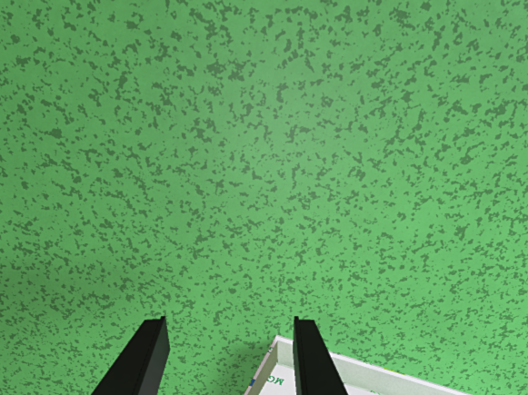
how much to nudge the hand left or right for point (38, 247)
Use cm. 8.1 centimetres left
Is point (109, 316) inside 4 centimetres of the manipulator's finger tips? nope
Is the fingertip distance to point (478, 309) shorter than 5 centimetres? nope
